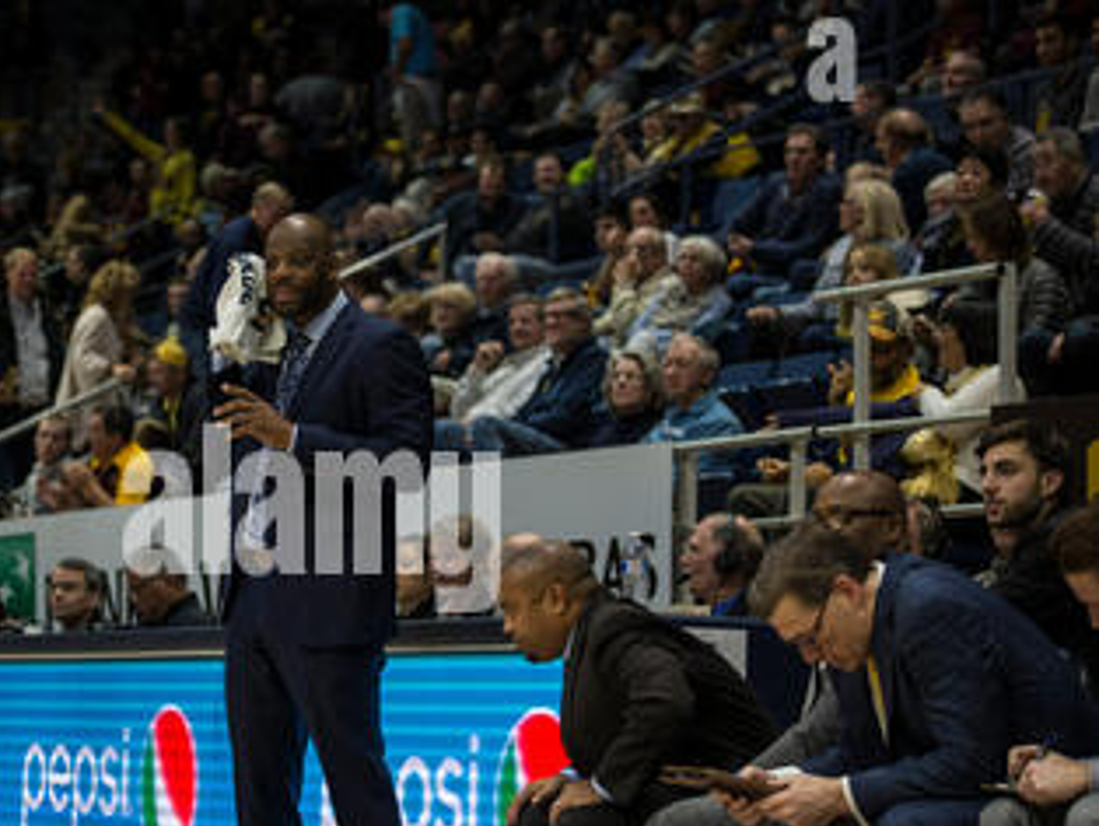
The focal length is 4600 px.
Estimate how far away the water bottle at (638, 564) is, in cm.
1564.8
